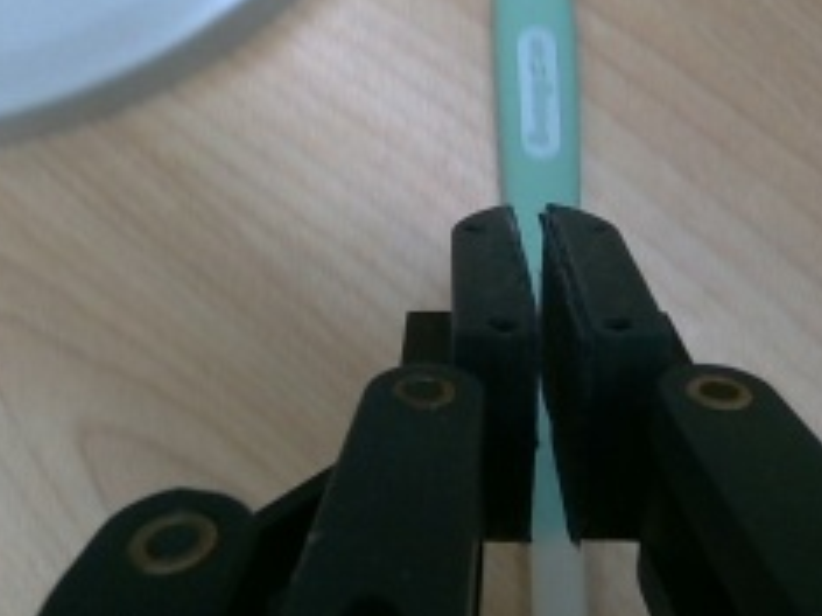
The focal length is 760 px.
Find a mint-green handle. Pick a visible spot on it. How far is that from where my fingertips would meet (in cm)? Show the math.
Where the fingertips would meet: pixel (523, 264), depth: about 11.2 cm
Mint-green handle: pixel (533, 33), depth: about 14.4 cm
Forward = object depth - fingertip depth = 14.4 - 11.2 = 3.2 cm
Right of the fingertips: about 0.4 cm
Down from the fingertips: about -4.2 cm
Straight-line distance = sqrt(forward^2 + right^2 + down^2) = sqrt(3.2^2 + 0.4^2 + (-4.2)^2) = 5.3 cm
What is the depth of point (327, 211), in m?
0.144
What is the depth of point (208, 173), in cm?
14.5
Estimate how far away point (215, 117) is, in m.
0.146
